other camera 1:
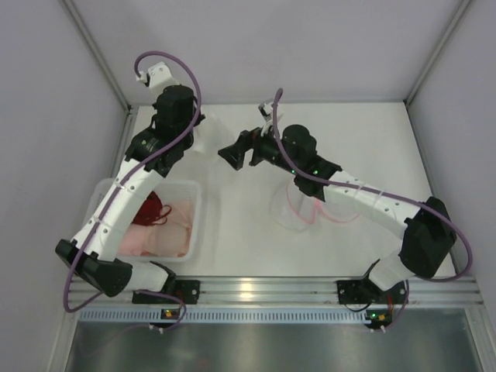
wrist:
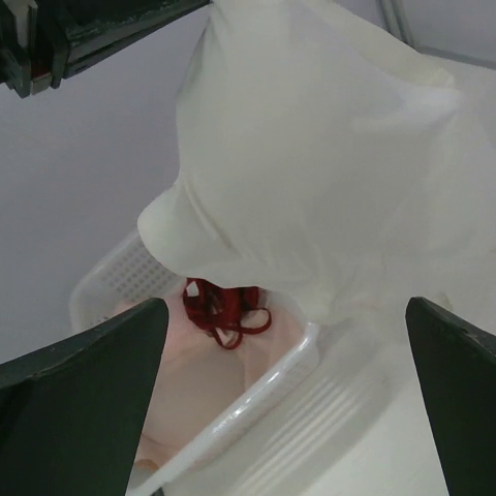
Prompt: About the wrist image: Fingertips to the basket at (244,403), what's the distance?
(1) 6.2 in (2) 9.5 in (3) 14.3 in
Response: (2) 9.5 in

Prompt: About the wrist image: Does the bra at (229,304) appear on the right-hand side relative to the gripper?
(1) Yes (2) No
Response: (2) No

